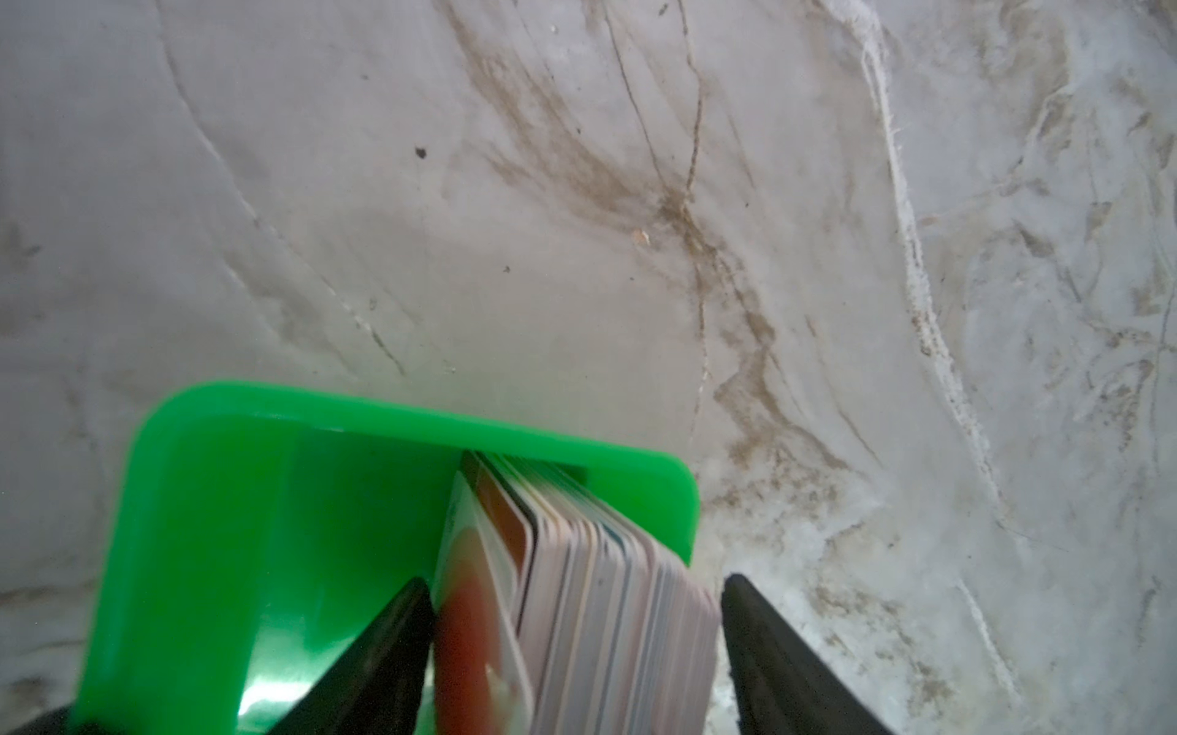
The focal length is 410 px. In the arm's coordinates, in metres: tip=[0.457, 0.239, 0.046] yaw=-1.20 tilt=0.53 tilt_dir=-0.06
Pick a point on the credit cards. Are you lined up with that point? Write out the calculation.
Credit cards: pixel (612, 605)
Going straight down, the gripper lands at: (575, 599)
Gap right in the image ≈ -0.002 m
Gap up in the image ≈ 0.015 m
Image right, in the arm's axes = (cos(yaw), sin(yaw)) = (cos(-1.20), sin(-1.20)) = (0.362, -0.932)
Image up, in the arm's axes = (-sin(yaw), cos(yaw)) = (0.932, 0.362)
Move = gap right × image right + gap up × image up = -0.002 × (0.362, -0.932) + 0.015 × (0.932, 0.362) = (0.013, 0.007) m
New position = tip + move = (0.457, 0.239) + (0.013, 0.007) = (0.470, 0.246) m
Length of the move = √(0.013² + 0.007²) = 0.015 m
Lined up (within 0.02 m)? 0.015 < 0.02, so yes
